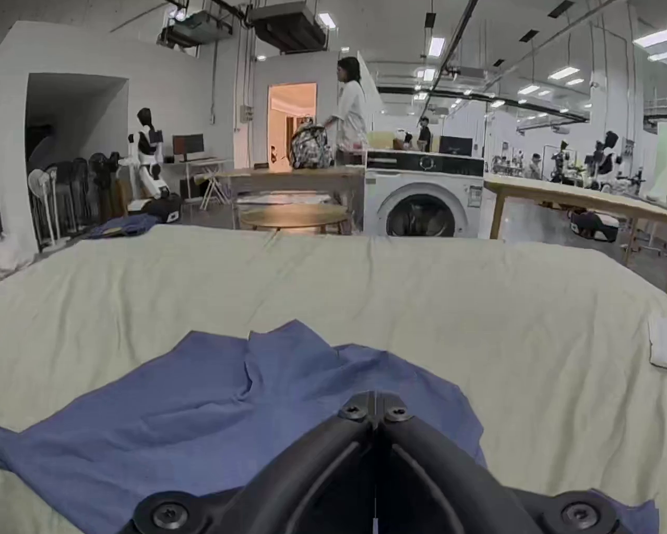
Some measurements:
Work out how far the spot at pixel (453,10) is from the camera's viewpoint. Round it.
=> Approx. 5.5 m.
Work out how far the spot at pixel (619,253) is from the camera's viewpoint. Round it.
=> Approx. 2.5 m.
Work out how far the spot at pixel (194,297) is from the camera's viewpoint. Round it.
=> Approx. 0.6 m.
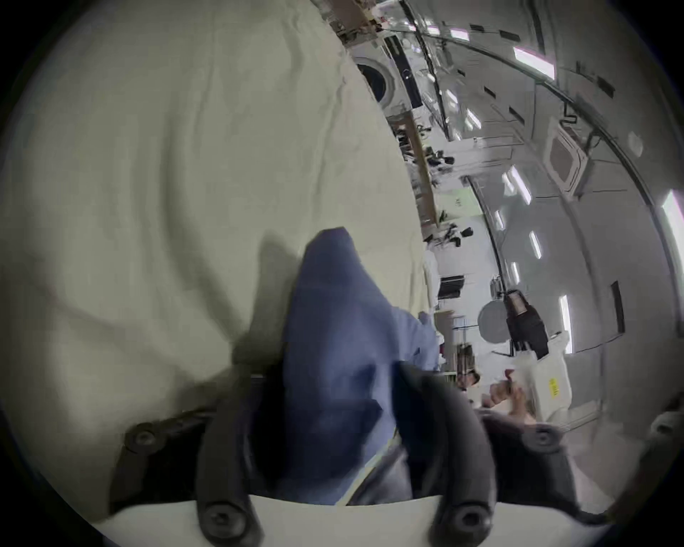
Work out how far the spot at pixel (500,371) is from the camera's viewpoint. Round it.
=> Approx. 6.2 m.
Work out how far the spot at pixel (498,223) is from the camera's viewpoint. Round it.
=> Approx. 7.0 m.
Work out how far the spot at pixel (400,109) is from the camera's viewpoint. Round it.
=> Approx. 1.1 m.
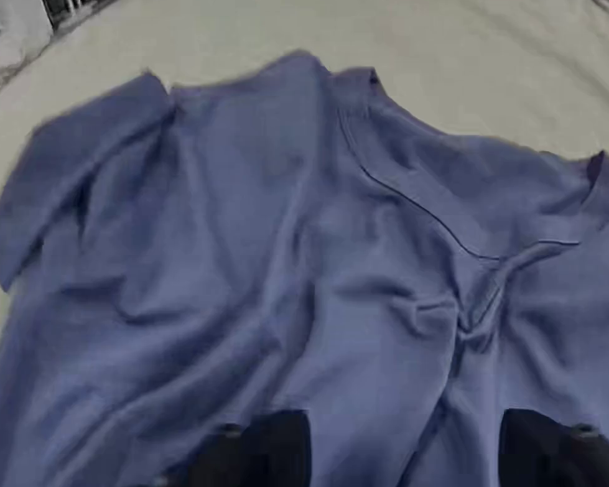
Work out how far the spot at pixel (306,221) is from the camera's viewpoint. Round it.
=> Approx. 0.2 m.
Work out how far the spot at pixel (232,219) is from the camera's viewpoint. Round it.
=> Approx. 0.2 m.
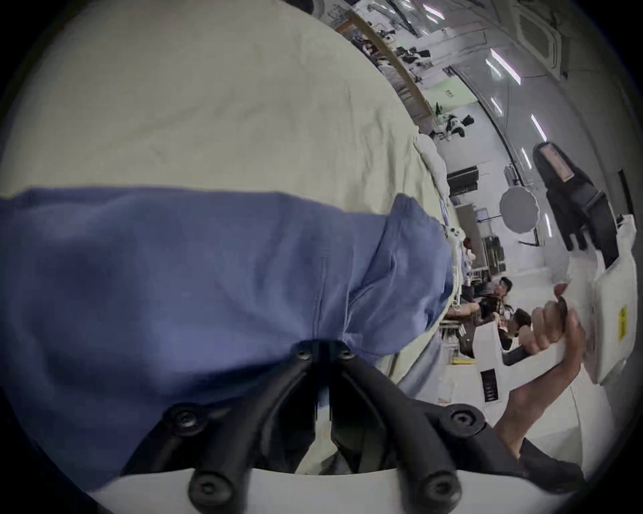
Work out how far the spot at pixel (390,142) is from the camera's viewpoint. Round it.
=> Approx. 0.3 m.
